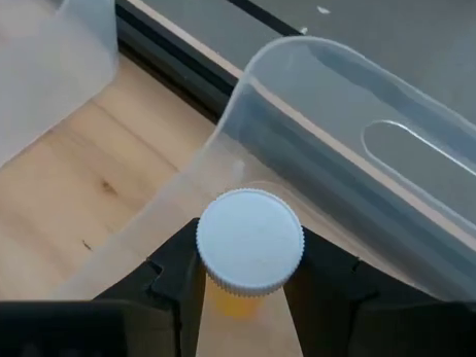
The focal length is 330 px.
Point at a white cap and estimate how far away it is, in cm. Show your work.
Pixel: (249, 233)
Edge pixels: (197, 242), (303, 242)
Size in the image = 303 - 197 = 106 px
Physical size ~ 2.5 cm
Depth = focal length * physical size / size in the image = 330 * 2.5 / 106 = 7.8 cm
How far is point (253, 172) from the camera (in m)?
0.17
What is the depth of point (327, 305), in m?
0.07
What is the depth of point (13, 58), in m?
0.19
